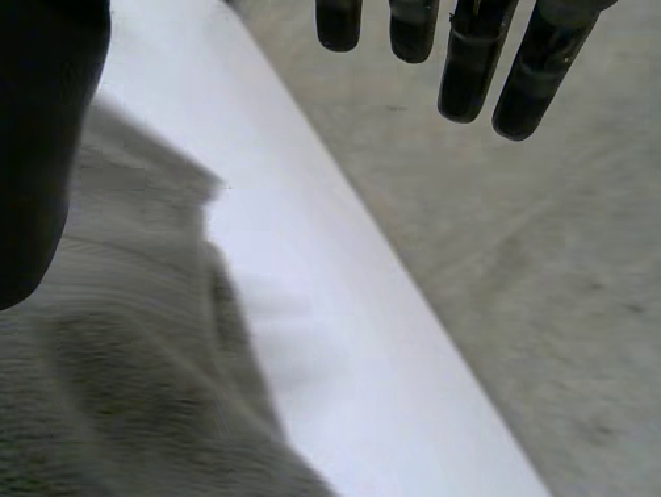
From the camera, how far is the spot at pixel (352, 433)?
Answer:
41.5 centimetres.
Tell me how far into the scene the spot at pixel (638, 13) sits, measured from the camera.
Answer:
53.4 centimetres.
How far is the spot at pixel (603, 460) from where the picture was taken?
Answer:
52.7 centimetres.
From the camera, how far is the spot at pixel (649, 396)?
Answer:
51.1 centimetres.
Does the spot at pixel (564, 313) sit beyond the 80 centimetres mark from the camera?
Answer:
No.
